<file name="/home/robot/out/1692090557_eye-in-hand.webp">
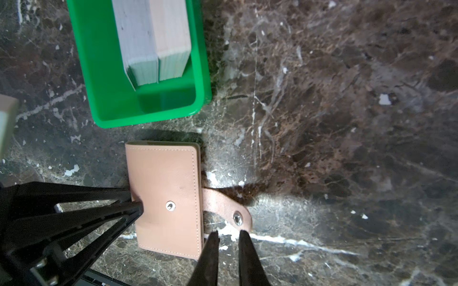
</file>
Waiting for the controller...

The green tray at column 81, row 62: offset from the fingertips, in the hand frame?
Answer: left: 107 mm / up: 88 mm / forward: 74 mm
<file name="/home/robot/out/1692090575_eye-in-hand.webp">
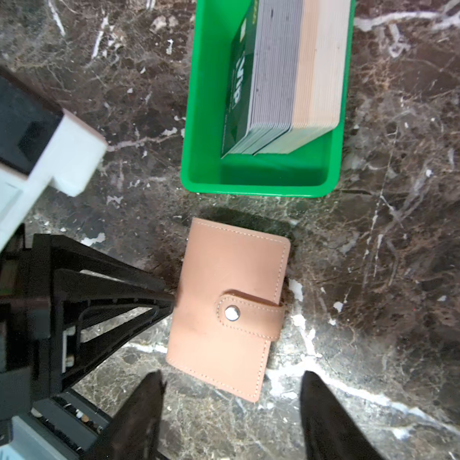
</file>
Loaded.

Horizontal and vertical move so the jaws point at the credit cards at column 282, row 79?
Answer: right: 32 mm / up: 97 mm
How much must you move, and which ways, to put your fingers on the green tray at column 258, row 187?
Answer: right: 19 mm / up: 45 mm / forward: 86 mm
